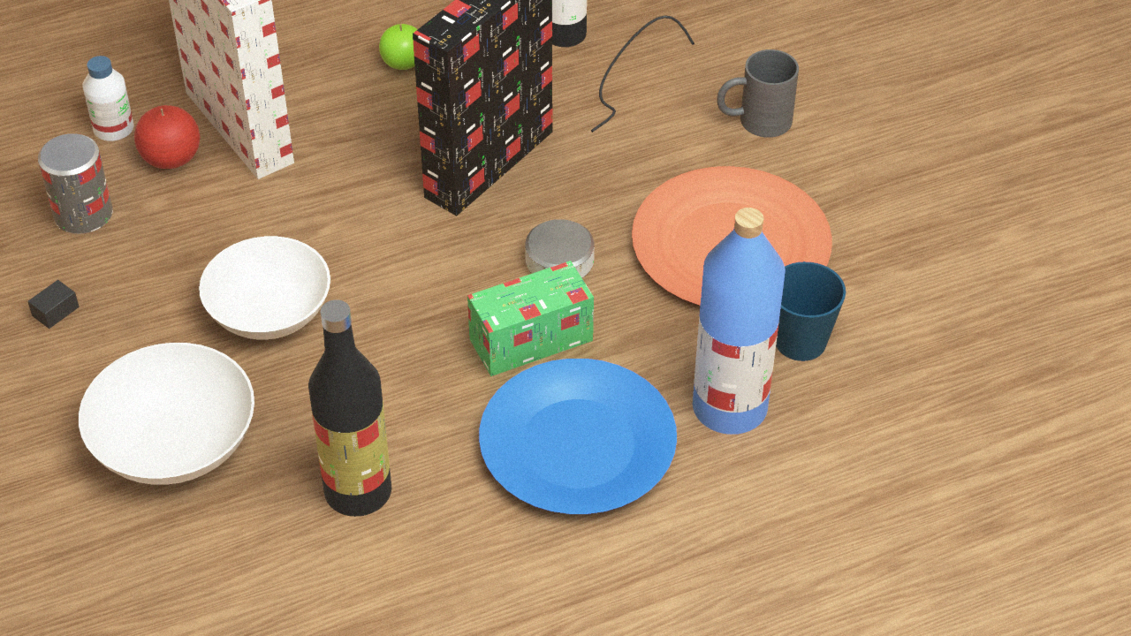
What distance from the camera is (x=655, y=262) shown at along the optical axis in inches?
96.01

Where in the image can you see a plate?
(578, 435)

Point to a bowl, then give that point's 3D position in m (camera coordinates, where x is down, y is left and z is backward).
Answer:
(166,412), at (0.110, 0.462, -2.292)

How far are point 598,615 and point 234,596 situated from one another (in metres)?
0.392

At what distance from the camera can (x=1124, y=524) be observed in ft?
7.204

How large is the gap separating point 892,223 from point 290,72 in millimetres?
837

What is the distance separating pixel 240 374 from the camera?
89.07 inches

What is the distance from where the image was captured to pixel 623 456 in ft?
7.388

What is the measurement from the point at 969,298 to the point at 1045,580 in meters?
0.414

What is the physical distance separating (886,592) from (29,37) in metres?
1.418

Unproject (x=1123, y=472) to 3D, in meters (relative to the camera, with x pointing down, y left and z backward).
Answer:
(0.175, -0.632, -2.244)

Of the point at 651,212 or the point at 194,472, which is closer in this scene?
the point at 194,472

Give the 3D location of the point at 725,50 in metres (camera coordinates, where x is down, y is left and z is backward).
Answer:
(-0.367, -0.220, -2.722)

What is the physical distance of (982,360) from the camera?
7.719 ft

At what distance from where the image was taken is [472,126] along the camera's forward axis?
2.433 metres

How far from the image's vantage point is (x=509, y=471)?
222.5 centimetres

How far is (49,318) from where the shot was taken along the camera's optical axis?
2371mm

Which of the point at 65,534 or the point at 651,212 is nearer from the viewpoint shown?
the point at 65,534

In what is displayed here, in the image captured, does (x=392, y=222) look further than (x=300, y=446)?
Yes
